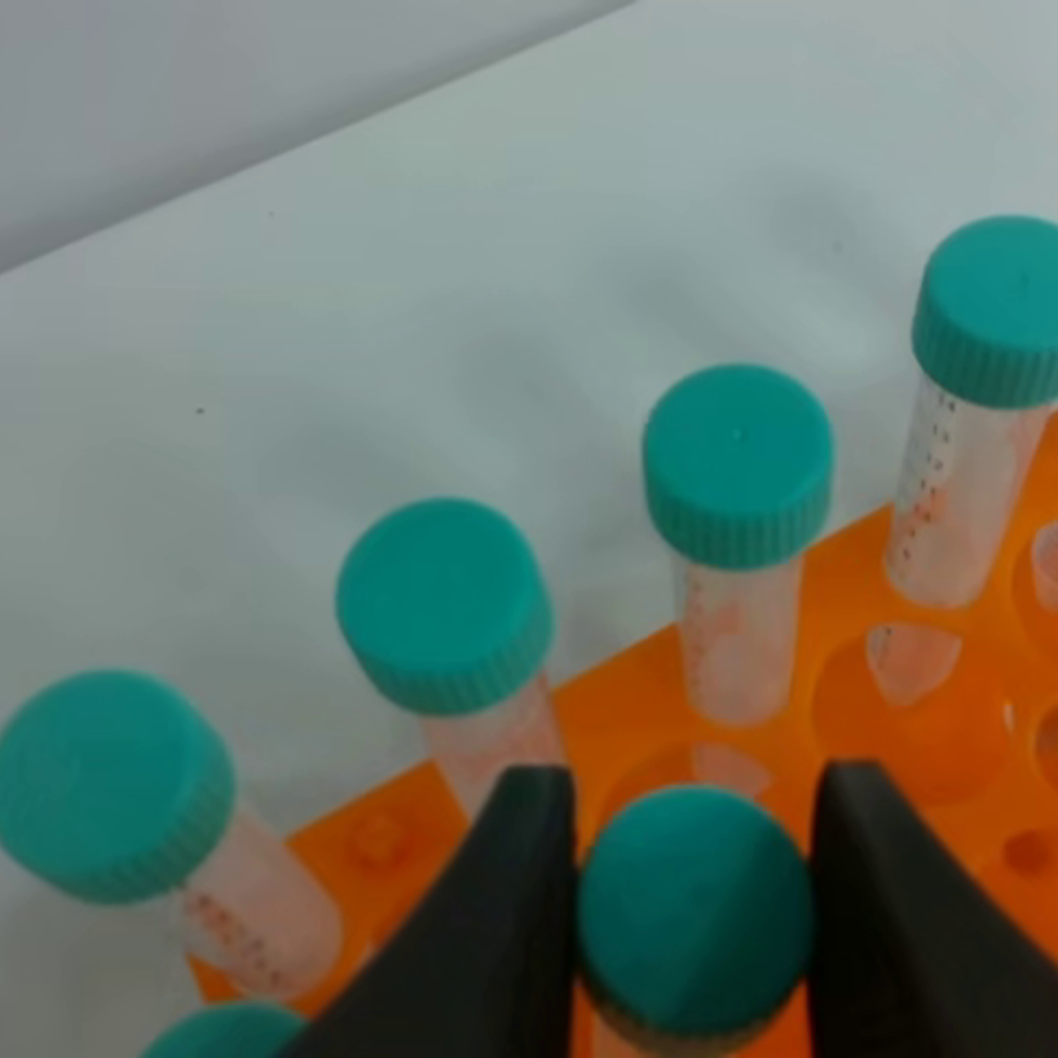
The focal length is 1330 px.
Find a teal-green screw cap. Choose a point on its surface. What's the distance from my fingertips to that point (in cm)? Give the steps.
Where the fingertips would meet: at (697, 863), depth ≈ 12.4 cm
Teal-green screw cap: at (111, 783), depth ≈ 12.4 cm
Forward = object depth - fingertip depth = 12.4 - 12.4 = 0.0 cm
Right of the fingertips ≈ -5.4 cm
Down from the fingertips ≈ -0.7 cm
Distance = sqrt(forward^2 + right^2 + down^2) = sqrt(0.0^2 + (-5.4)^2 + (-0.7)^2) = 5.4 cm
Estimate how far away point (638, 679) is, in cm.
20.3
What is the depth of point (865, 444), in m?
0.29
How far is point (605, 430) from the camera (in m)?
0.30
